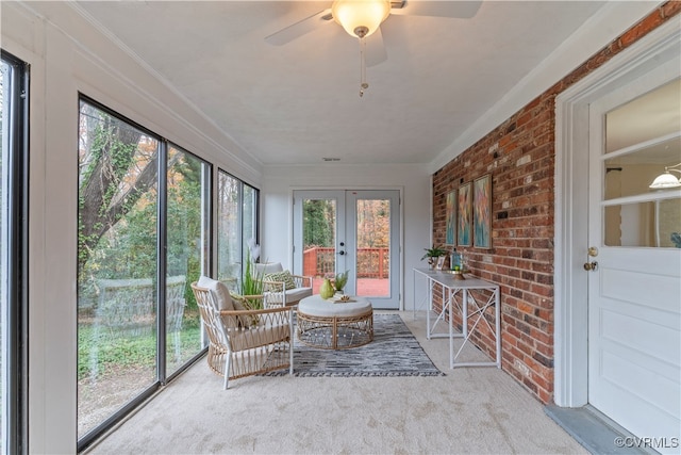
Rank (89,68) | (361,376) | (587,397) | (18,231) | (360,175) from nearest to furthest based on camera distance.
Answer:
(18,231), (89,68), (587,397), (361,376), (360,175)

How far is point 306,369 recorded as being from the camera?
2779mm

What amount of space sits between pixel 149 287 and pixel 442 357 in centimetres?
257

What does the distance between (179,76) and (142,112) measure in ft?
1.18

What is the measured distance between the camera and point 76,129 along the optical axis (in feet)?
5.32

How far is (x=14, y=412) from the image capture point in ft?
4.44

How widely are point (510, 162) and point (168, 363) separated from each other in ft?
10.6

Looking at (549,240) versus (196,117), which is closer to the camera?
(549,240)

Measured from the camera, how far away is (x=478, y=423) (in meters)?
1.99

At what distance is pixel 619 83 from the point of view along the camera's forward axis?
5.82 feet

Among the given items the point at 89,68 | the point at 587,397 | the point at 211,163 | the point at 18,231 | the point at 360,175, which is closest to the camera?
the point at 18,231

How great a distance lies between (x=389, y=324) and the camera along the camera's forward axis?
4.21m

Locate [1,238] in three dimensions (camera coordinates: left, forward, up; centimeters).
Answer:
(140, 133, -4)

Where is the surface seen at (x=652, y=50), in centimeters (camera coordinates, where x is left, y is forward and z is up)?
(-145, 150, 82)

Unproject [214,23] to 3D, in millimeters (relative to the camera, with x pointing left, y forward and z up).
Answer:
(658, 1685, 1060)

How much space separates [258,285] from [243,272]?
1182 millimetres

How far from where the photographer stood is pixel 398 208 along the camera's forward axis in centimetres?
517

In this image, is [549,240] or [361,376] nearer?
[549,240]

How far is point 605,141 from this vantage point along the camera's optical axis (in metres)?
1.95

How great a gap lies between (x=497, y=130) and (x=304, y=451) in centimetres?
286

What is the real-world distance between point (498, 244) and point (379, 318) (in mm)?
2233

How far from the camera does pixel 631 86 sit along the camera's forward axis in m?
1.76

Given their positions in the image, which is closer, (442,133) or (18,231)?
(18,231)
